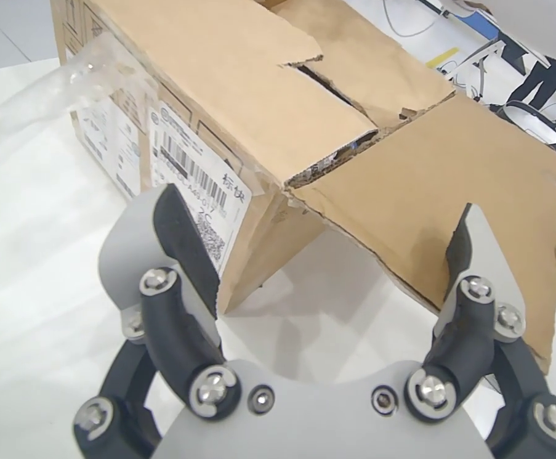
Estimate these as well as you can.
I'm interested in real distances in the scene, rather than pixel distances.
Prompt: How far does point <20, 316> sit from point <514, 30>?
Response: approx. 20.6 inches

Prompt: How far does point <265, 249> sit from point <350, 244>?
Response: approx. 6.1 inches

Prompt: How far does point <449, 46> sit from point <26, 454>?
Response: approx. 199.0 inches

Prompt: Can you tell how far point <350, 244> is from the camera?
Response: approx. 12.8 inches

